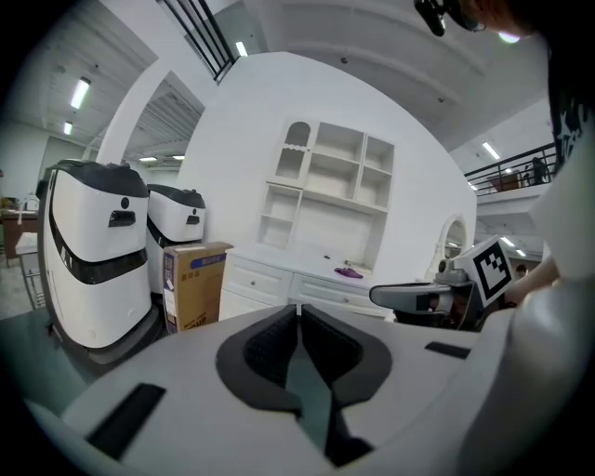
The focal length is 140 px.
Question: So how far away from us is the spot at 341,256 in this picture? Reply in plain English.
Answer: 4.1 ft or so.

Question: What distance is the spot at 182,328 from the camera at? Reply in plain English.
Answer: Roughly 2.3 ft from the viewpoint.

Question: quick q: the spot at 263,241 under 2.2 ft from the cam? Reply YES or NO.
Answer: NO

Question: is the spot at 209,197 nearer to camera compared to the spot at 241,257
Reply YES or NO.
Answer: NO

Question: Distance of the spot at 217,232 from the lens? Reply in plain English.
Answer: The spot at 217,232 sits about 4.4 ft away.

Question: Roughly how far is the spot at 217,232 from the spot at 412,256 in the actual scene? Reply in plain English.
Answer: About 6.7 ft apart.

